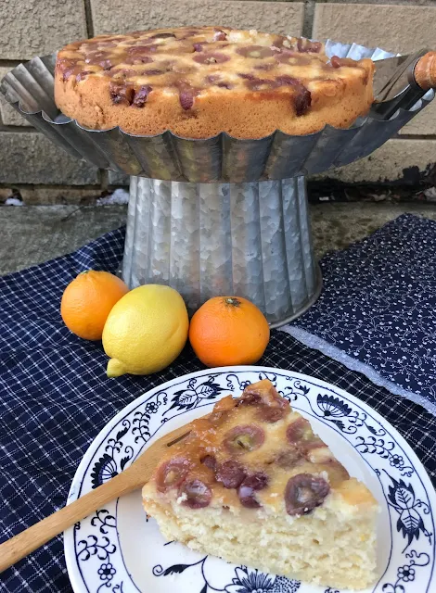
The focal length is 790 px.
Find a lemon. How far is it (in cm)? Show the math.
Position in the image: (145, 331)
Opposite edges: (110, 376), (175, 290)
Size in the image = √((175 - 110)² + (376 - 290)²) = 108 px
Real size ≈ 8.3 cm
Depth = focal length · real size / size in the image = 790 · 8.3 / 108 = 60.7 cm
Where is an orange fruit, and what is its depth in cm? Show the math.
Position in the image: (228, 332)
Opposite edges: (189, 333), (269, 332)
Size in the image = √((269 - 189)² + (333 - 332)²) = 80 px
Real size ≈ 6.2 cm
Depth = focal length · real size / size in the image = 790 · 6.2 / 80 = 61.2 cm
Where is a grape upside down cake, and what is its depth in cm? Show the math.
Position in the image: (211, 82)
Opposite edges: (55, 80), (372, 88)
Size in the image = √((372 - 55)² + (88 - 80)²) = 317 px
Real size ≈ 23.5 cm
Depth = focal length · real size / size in the image = 790 · 23.5 / 317 = 58.6 cm
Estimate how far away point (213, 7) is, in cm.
79.0
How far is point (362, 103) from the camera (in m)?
0.60
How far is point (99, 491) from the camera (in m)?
0.50
